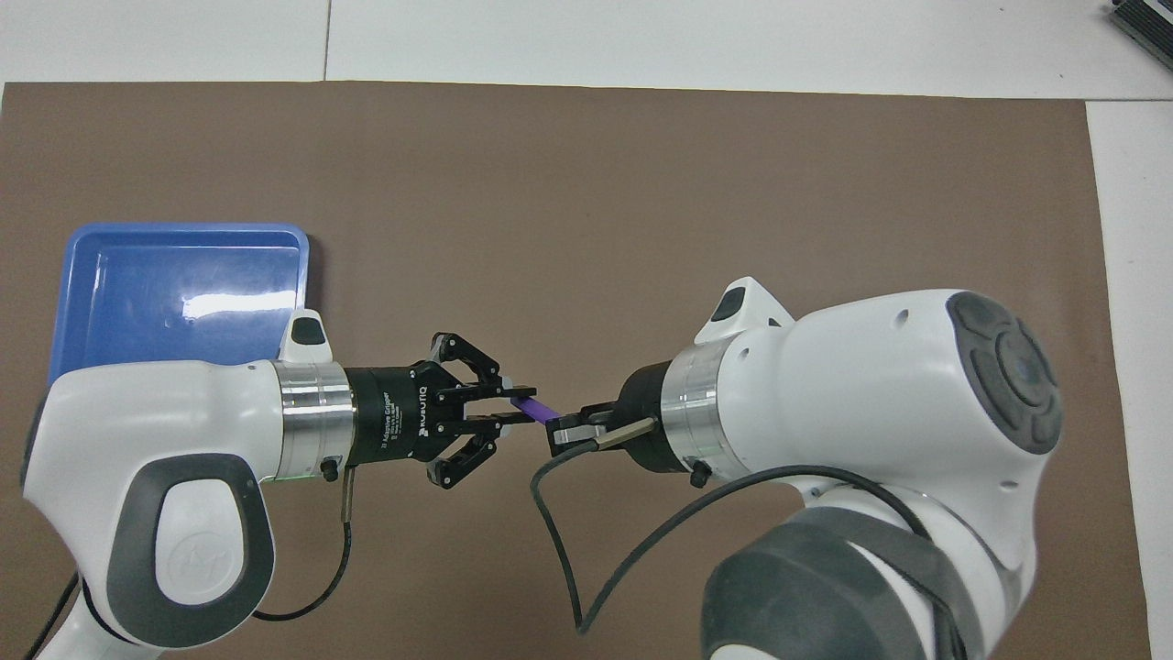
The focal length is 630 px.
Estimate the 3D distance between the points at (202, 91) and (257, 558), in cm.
82.3
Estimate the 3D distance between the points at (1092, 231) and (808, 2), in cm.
53.7
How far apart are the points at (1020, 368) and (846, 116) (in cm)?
78.2
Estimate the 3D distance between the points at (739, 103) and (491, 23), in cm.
39.1
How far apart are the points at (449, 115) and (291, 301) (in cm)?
34.8
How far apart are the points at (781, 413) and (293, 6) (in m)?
0.99
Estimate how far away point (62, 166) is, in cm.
91.7
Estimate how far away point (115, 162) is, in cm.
92.1
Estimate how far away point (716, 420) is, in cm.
33.9
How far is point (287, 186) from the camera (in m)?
0.90
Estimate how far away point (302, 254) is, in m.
0.87
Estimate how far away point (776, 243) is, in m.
0.91
